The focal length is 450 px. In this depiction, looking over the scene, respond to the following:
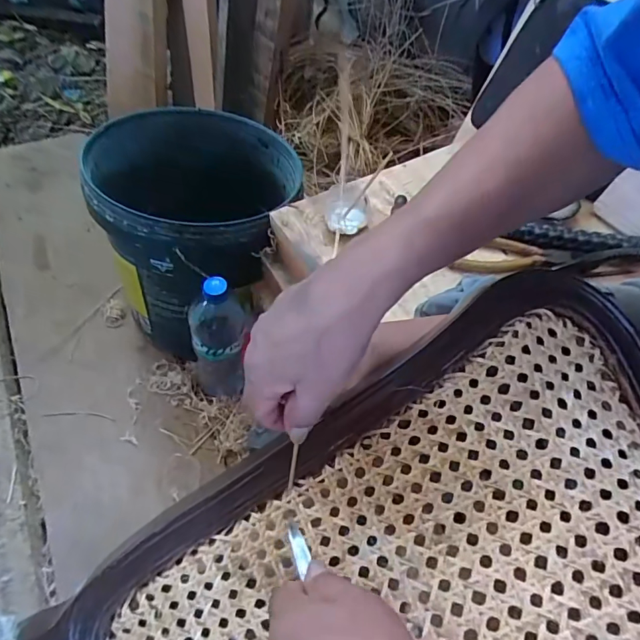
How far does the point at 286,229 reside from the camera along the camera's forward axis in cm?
56.6

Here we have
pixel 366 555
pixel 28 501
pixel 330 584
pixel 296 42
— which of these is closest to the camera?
pixel 330 584

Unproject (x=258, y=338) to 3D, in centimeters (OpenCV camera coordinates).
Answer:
(-3.6, 1.1, 26.7)

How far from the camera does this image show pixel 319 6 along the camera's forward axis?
6.075ft

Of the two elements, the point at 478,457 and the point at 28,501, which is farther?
the point at 28,501

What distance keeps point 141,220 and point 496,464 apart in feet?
1.588

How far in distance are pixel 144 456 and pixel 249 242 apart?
0.384 metres

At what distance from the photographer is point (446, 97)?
1.186m

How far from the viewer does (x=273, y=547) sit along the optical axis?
321mm

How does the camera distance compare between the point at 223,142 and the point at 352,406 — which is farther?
the point at 223,142

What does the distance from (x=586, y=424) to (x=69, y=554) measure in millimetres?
685

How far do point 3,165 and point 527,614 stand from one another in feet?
4.607

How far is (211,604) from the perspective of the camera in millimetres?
322

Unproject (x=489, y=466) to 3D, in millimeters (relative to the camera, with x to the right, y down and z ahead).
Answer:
(114, 99, 307)

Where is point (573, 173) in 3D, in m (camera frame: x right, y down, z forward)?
(0.154, -0.089, 0.276)

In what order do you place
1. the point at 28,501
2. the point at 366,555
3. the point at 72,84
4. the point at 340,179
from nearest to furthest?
the point at 366,555 < the point at 28,501 < the point at 340,179 < the point at 72,84

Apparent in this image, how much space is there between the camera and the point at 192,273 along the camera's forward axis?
62.8 centimetres

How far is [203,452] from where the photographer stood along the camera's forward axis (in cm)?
71.2

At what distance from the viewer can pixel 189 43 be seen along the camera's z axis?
1208mm

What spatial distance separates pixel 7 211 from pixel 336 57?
910mm

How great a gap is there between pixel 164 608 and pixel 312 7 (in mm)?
2144

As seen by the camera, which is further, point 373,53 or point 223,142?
point 373,53

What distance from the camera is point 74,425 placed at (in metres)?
0.732
